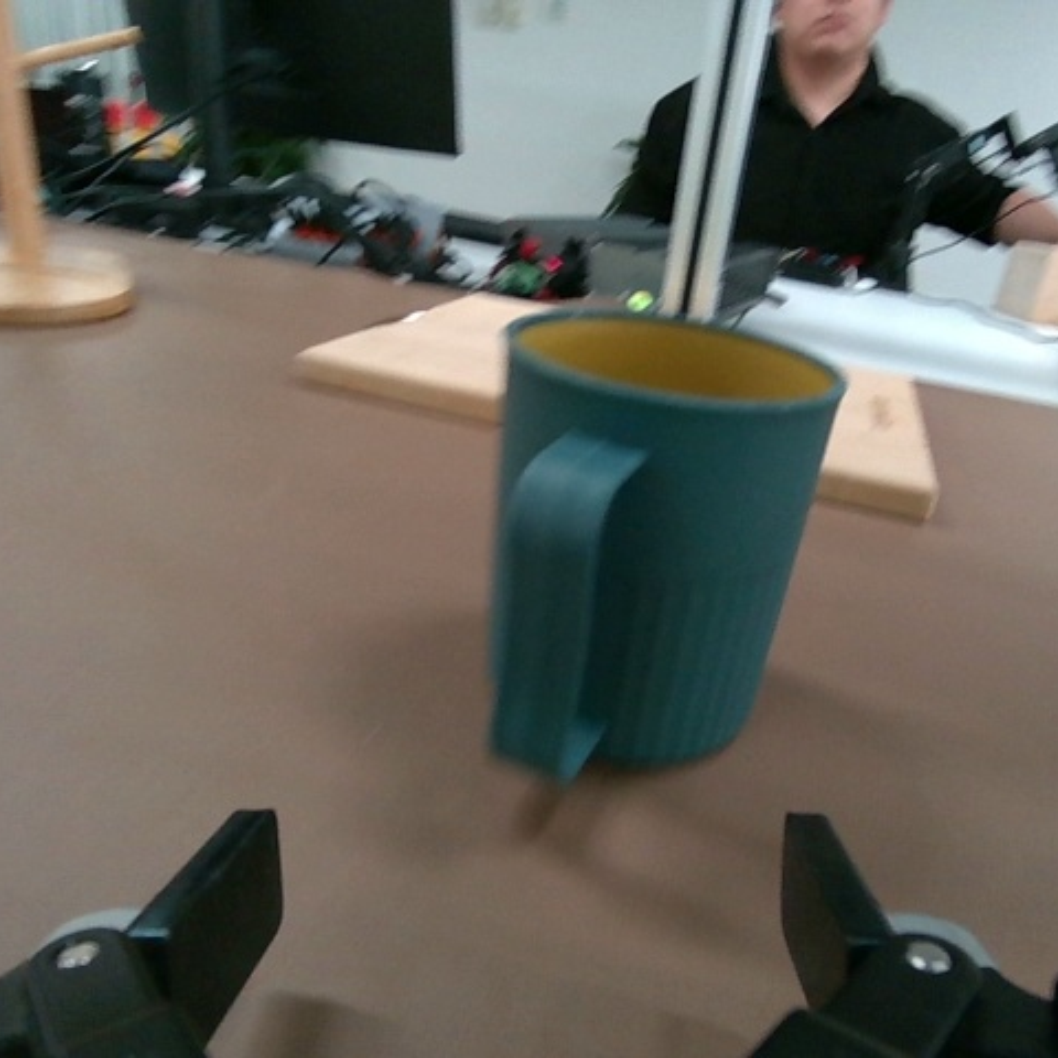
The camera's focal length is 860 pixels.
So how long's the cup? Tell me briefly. A ruler laid along the cup would read about 11.9 centimeters.
